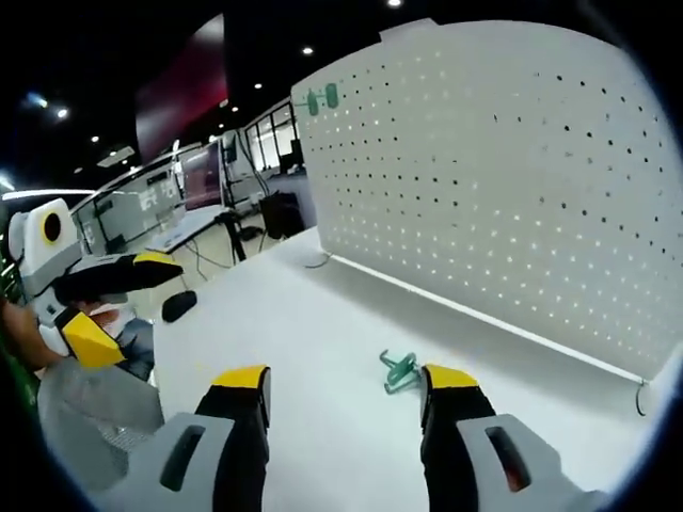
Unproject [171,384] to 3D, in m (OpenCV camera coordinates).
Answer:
(-0.262, 0.181, 0.226)

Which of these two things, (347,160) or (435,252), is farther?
(347,160)

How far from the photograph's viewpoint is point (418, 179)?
0.833ft

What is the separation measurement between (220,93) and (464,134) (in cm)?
57.1

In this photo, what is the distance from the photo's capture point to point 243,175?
4081mm

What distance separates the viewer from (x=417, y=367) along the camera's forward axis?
225 millimetres

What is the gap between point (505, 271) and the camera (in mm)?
216

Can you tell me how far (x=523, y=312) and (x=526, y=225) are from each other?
112 mm

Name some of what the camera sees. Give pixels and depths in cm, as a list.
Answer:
- upright pegboard (512, 181): 16.8 cm
- hook (397, 372): 21.6 cm
- white table (310, 352): 27.4 cm

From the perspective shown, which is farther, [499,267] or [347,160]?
[347,160]

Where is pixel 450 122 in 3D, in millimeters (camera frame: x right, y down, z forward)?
(112, -151, 185)

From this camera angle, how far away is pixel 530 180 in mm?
152

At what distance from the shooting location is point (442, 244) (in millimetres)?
272

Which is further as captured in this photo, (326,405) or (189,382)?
(189,382)

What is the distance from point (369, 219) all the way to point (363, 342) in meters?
0.189

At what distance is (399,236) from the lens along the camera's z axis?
0.321m

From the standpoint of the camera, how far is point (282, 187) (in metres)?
2.611

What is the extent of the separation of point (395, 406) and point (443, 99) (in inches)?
12.82
